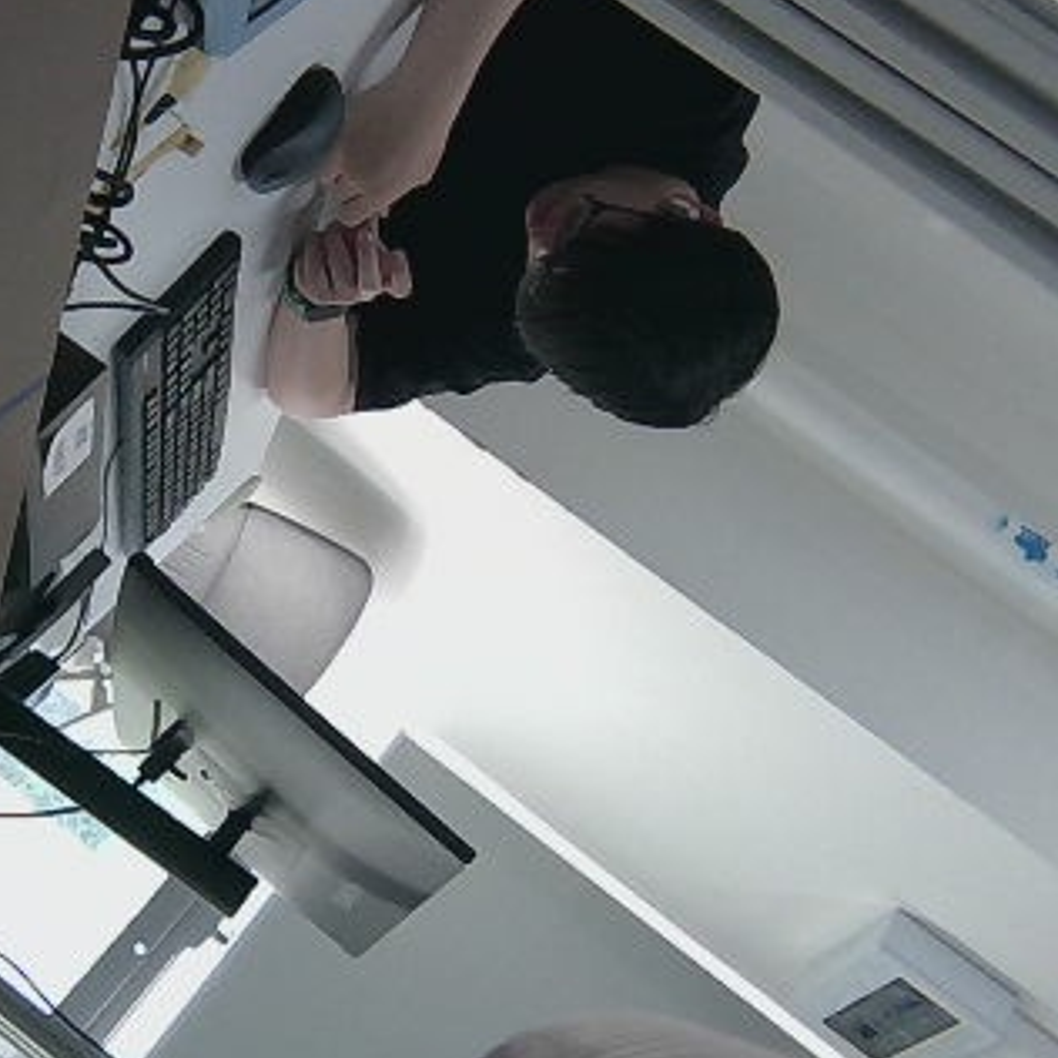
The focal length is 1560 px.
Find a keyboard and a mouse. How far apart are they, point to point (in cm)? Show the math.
Keyboard: at (172, 353), depth ≈ 126.0 cm
Mouse: at (299, 132), depth ≈ 115.9 cm
Difference across the image ≈ 18.0 cm
Depth difference = 126.0 − 115.9 = 10.1 cm
Straight-line distance = √(difference across the image² + depth difference²) = √(18.0² + 10.1²) = 20.6 cm
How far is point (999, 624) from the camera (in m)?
2.446
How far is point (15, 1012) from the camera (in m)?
1.400
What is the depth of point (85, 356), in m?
1.008
